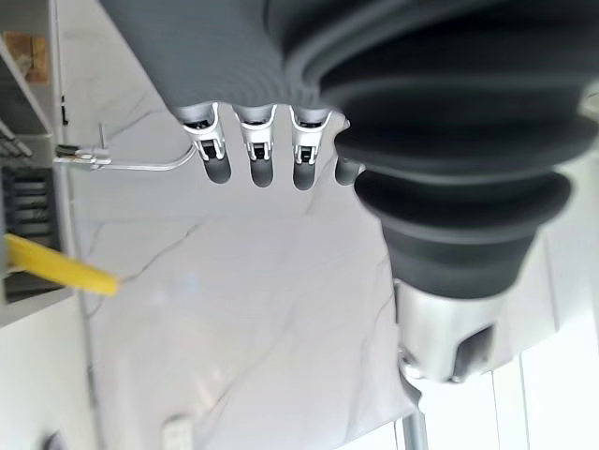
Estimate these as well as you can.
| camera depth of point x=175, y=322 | 84.3 cm |
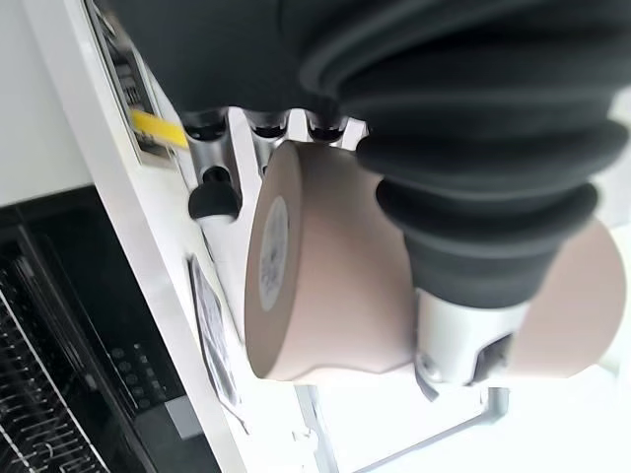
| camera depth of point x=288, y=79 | 6.9 cm |
